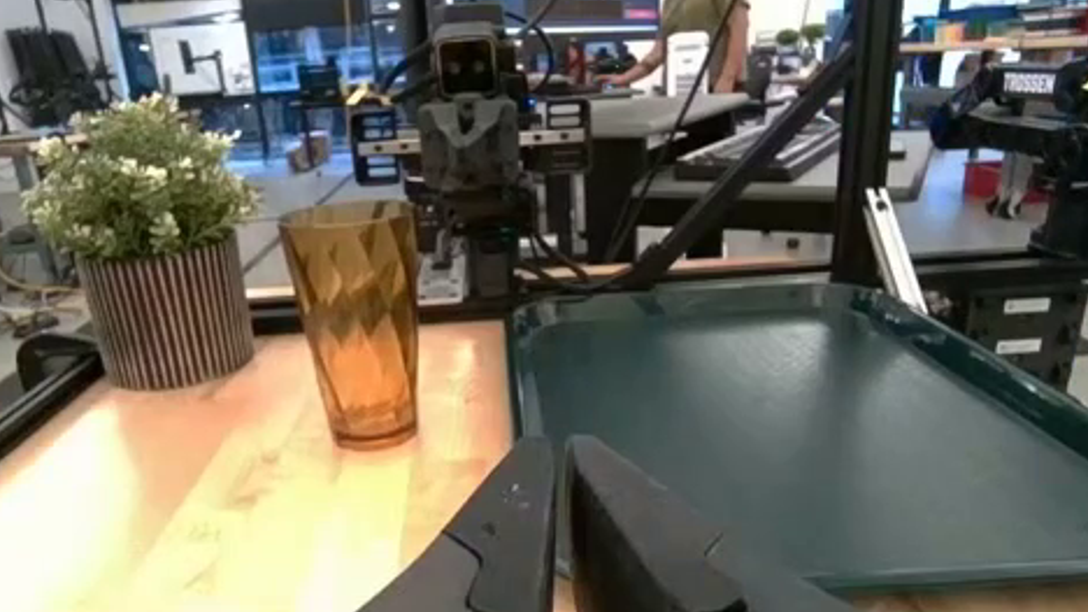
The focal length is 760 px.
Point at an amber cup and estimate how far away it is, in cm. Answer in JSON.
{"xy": [349, 240], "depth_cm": 46.1}
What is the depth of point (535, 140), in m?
0.58
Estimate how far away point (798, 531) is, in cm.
39.0
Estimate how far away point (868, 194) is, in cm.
71.4
